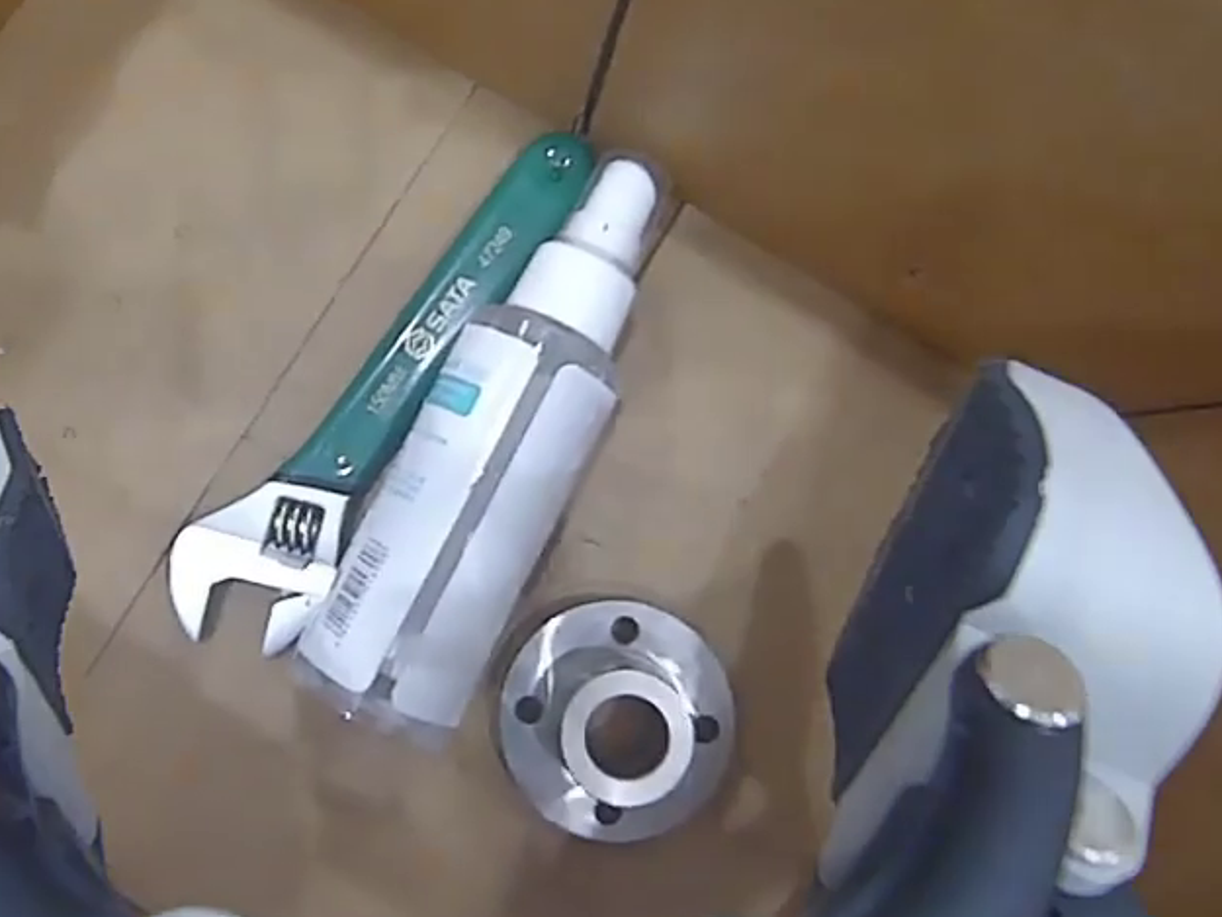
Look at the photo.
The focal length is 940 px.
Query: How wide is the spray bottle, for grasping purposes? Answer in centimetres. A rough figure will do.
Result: 4 cm or so.
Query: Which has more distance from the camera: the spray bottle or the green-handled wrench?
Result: The green-handled wrench is the farther one.
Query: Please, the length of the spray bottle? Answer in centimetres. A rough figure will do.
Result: Looks like 14 cm.
